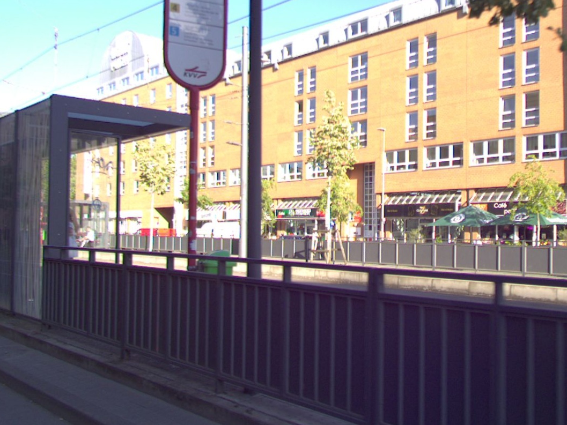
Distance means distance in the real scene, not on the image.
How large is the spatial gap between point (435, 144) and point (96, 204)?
34635 mm

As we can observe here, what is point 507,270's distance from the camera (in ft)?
45.3

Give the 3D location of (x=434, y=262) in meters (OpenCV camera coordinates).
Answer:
(4.54, 1.45, 15.65)

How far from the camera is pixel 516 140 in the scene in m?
33.8

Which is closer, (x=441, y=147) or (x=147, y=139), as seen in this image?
(x=147, y=139)

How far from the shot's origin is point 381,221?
42851mm

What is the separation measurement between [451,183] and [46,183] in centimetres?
3407

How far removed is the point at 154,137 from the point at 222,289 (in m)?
6.43

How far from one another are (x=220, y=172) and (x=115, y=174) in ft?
170

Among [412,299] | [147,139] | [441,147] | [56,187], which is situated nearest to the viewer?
[56,187]

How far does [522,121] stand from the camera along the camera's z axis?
33662 mm

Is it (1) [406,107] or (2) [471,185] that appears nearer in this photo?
(2) [471,185]

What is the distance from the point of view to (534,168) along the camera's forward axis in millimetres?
27007

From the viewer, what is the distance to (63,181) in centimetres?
659

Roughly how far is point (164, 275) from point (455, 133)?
25604 millimetres

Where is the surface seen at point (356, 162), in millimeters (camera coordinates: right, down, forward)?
(2521, -1661, 18065)

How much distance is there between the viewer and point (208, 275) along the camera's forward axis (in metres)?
18.4

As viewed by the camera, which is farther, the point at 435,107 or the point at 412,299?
the point at 435,107

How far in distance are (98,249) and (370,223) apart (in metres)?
41.7

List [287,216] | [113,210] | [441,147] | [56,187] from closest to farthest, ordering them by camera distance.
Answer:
[56,187] < [113,210] < [441,147] < [287,216]

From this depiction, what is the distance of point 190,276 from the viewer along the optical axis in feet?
61.0

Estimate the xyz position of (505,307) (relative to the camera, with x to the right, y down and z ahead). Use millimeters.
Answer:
(4454, 1867, 10309)

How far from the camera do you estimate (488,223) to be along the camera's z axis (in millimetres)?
30752
